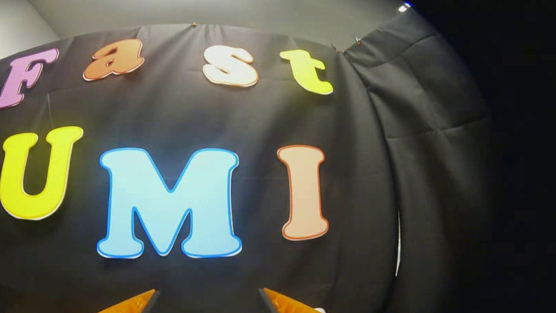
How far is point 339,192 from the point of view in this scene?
66.4 centimetres

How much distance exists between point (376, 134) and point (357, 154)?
14.7 cm

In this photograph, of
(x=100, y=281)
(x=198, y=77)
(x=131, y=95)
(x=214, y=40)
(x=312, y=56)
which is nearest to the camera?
(x=100, y=281)

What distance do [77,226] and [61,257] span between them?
0.112 meters

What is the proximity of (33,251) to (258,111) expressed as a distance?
2.530 ft

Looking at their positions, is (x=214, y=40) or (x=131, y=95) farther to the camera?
(x=214, y=40)

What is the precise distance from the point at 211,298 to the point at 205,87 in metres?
0.656

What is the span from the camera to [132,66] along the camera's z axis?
0.531 m

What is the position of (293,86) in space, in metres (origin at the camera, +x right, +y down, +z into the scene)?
(0.068, -0.277, 0.732)

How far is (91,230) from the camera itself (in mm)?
334

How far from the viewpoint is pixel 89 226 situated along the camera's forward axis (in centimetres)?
33.6

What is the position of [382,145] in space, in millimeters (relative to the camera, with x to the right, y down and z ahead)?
(404, -68, 768)

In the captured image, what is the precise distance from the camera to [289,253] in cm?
53.4

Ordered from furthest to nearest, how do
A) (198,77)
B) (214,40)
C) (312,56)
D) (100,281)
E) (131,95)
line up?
(312,56), (214,40), (198,77), (131,95), (100,281)

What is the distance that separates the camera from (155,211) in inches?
16.40

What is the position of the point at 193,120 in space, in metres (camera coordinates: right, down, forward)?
(-0.216, -0.116, 0.544)

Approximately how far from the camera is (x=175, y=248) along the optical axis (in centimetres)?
41.0

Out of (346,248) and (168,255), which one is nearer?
(168,255)

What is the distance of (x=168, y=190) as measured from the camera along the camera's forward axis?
0.447 metres

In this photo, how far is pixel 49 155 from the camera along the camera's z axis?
330 mm

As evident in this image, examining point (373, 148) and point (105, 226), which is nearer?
point (105, 226)

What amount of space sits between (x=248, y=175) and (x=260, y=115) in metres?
0.209

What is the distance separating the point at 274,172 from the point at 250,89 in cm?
30.1
